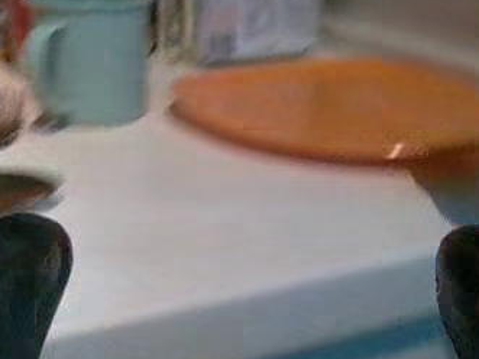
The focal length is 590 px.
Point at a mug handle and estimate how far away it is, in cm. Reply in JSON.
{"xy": [38, 61], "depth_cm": 36.6}
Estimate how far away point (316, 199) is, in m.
0.304
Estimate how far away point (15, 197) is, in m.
0.286
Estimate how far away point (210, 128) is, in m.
0.396
